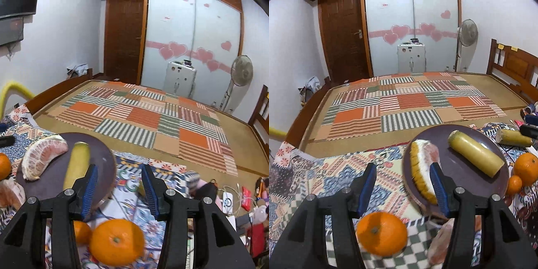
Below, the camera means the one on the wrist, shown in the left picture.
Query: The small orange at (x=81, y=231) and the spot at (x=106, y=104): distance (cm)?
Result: Approx. 79.0 cm
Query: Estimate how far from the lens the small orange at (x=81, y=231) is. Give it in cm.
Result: Approx. 11.2 cm
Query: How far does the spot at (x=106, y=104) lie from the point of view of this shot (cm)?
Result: Approx. 82.3 cm
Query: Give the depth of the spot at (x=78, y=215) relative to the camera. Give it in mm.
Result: Approx. 57 mm
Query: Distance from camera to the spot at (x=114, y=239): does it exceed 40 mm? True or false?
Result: True
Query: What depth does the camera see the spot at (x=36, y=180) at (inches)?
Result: Approx. 6.6 in
